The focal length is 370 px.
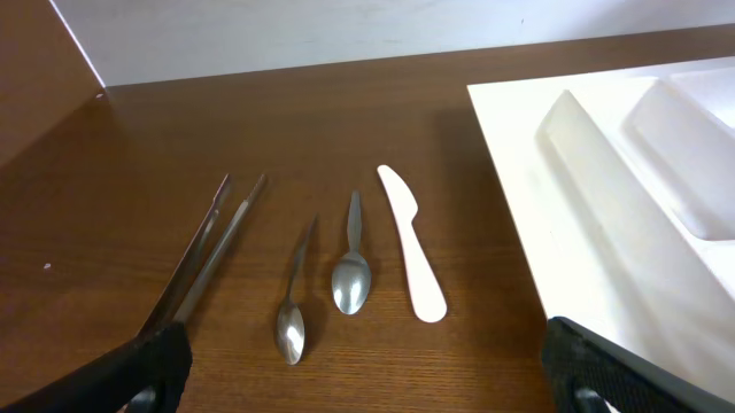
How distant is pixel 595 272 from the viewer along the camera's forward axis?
26.1 cm

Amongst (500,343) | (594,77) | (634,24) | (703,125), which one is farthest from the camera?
(634,24)

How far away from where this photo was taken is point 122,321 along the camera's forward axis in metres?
0.282

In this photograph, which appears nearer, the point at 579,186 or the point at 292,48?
the point at 579,186

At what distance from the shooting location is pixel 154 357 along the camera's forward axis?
0.265ft

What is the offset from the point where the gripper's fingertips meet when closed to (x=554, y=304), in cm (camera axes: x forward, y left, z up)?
(9.9, -9.8, -1.7)

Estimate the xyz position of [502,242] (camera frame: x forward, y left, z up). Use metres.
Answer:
(0.291, -0.104, -0.027)

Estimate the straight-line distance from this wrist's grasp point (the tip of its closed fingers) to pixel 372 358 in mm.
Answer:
156

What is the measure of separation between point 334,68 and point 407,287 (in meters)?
0.421

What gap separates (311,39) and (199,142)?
0.802ft

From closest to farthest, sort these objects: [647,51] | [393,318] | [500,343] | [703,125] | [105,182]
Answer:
1. [500,343]
2. [393,318]
3. [703,125]
4. [105,182]
5. [647,51]

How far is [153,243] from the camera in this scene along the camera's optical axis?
1.119 ft

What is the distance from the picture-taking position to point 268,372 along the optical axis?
0.239 m

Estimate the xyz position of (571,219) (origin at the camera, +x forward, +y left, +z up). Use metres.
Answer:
(0.299, -0.163, -0.010)

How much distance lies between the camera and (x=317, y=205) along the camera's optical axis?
35.0 centimetres

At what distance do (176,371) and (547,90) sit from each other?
38.3cm

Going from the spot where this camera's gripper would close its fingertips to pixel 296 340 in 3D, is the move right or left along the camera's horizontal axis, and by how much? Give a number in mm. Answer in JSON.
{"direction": "left", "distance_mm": 46}

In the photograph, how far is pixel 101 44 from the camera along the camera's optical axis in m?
0.600

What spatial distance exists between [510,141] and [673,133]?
5.32 inches

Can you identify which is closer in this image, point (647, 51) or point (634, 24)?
point (647, 51)

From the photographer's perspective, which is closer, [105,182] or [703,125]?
[703,125]

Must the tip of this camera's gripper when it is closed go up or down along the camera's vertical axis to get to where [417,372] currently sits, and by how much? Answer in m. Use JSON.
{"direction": "down", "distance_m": 0.067}

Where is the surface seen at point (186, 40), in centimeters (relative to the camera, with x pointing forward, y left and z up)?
(58.8, 29.0, 26.6)

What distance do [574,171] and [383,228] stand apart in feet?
0.589

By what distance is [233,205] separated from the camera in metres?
0.366

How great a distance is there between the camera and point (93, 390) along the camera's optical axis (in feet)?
0.209

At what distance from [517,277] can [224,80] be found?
0.538 meters
